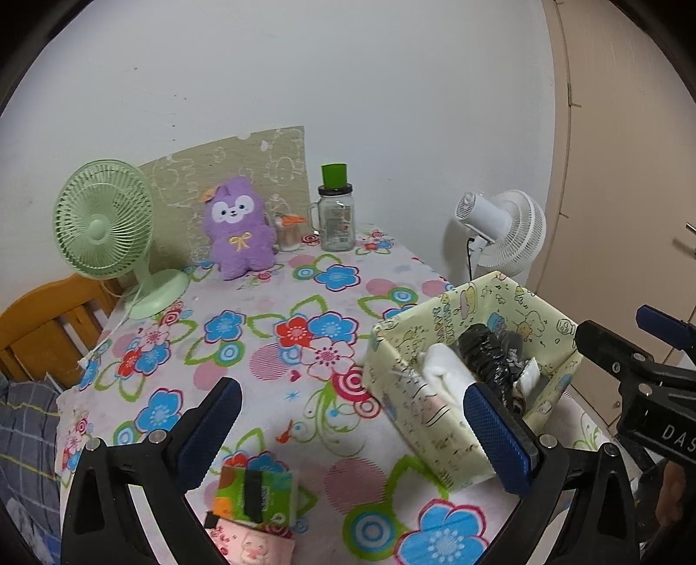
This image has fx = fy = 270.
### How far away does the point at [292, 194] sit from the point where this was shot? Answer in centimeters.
60.9 cm from the camera.

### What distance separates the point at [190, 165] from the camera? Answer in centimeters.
46.8 cm from the camera.

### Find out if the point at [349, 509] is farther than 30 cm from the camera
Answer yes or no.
No.

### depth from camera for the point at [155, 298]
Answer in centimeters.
Depth: 43.7 cm.

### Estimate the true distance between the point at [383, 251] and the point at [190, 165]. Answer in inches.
Around 19.2 in.

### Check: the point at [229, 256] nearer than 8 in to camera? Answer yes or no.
No.

